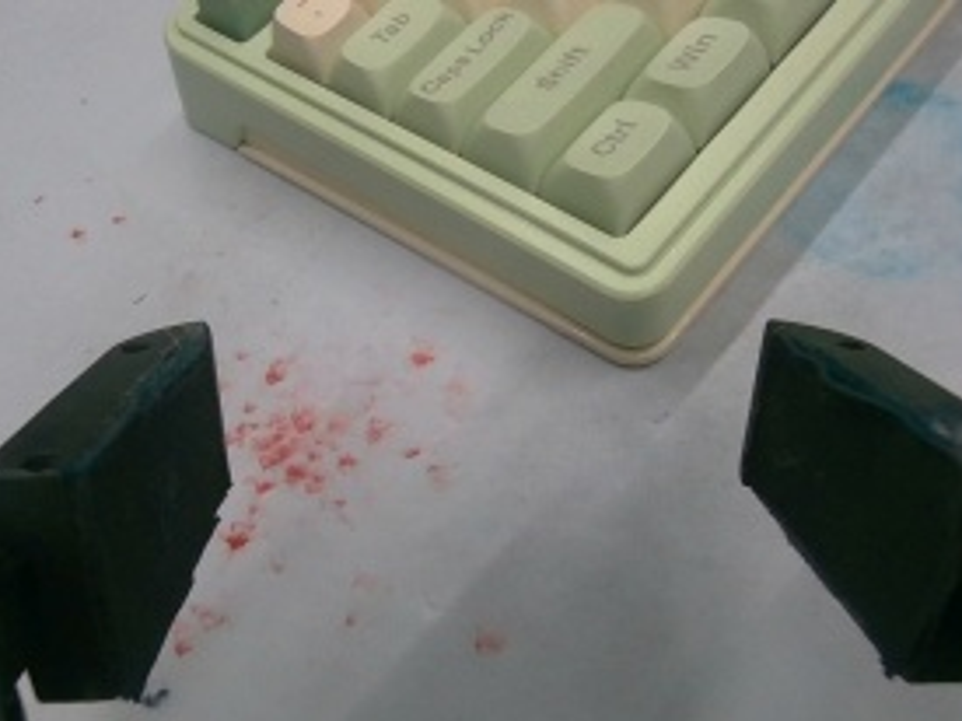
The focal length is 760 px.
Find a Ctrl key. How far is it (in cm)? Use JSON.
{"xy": [631, 152], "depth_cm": 12.7}
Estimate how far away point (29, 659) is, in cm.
7.7
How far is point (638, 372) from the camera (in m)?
0.14
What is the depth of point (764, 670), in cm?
11.2
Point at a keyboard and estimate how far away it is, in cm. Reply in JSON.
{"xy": [578, 141], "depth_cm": 13.1}
